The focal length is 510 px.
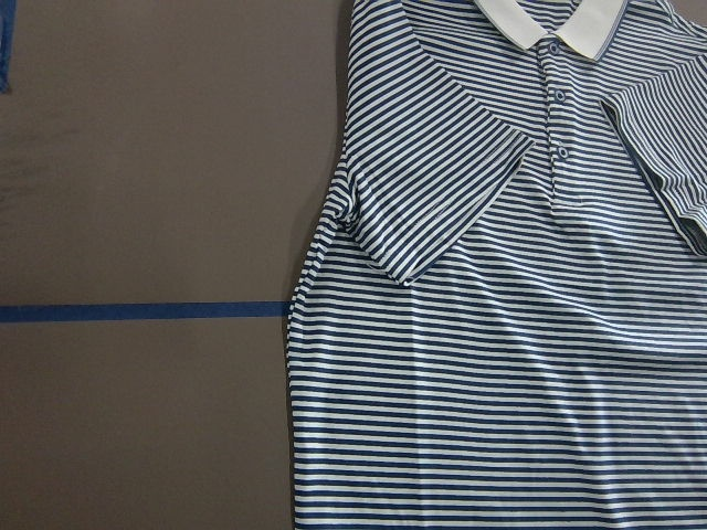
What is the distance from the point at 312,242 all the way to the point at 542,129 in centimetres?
22.1

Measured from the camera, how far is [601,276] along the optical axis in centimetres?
40.2

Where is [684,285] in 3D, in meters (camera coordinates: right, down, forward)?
(0.270, 0.014, 0.418)

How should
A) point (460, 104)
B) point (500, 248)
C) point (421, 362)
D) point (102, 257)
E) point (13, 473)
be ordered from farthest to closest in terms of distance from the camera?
point (460, 104) > point (500, 248) > point (421, 362) > point (102, 257) > point (13, 473)

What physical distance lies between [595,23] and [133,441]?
50.6 cm

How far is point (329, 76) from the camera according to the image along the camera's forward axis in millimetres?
395

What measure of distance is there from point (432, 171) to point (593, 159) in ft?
0.491

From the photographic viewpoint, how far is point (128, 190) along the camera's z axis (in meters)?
0.336

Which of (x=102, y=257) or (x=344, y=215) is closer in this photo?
(x=102, y=257)

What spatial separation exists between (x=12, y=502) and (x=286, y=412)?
0.156m

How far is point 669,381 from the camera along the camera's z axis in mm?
397

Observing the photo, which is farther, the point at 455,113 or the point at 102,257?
the point at 455,113

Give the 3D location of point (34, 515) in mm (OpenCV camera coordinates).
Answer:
(-175, 136, 280)

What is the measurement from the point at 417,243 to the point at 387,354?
83 mm

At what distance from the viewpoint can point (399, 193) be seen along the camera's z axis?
0.377m

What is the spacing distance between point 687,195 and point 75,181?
1.589 ft

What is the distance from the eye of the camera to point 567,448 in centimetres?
36.3

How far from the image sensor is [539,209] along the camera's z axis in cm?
40.4

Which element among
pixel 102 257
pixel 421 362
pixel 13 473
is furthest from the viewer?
pixel 421 362

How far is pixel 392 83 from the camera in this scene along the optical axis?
1.314 ft

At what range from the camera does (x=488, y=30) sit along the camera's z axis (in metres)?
0.444

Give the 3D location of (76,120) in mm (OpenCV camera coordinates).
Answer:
(-183, -97, 339)

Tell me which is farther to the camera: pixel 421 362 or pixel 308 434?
pixel 421 362
